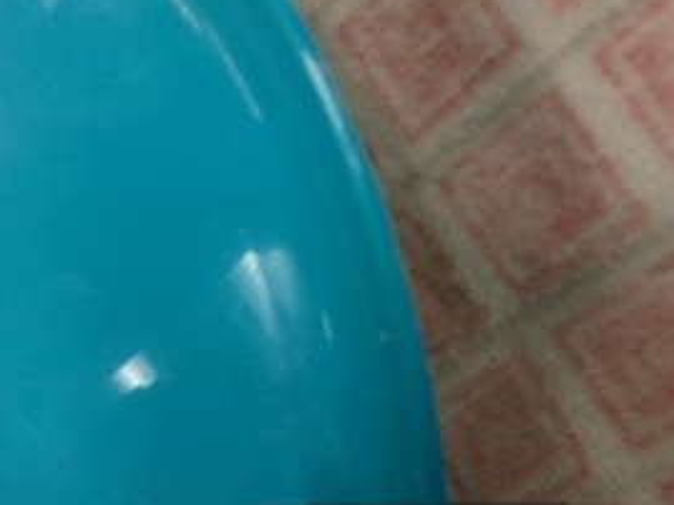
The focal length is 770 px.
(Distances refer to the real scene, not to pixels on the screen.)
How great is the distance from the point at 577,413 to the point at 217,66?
6.1cm

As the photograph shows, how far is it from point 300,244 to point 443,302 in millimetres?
19

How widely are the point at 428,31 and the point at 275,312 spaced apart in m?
0.039

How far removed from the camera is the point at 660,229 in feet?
0.267

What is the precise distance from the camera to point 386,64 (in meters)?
0.093

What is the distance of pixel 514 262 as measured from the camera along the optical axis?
90 mm

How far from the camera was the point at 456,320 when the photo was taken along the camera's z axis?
0.309 feet

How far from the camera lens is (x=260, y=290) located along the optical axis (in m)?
0.098

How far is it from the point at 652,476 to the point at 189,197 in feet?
0.213

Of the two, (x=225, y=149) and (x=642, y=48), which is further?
(x=225, y=149)

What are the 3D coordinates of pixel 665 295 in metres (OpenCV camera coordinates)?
(0.036, 0.005, 0.083)

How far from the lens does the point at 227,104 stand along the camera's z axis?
0.097 metres

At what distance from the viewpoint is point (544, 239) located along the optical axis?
0.087m

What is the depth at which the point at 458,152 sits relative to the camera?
0.296ft

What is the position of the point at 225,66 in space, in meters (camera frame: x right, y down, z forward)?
(-0.014, -0.023, 0.097)

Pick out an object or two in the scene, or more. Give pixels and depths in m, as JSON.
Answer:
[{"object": "pink checked cloth", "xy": [612, 174], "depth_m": 0.082}]
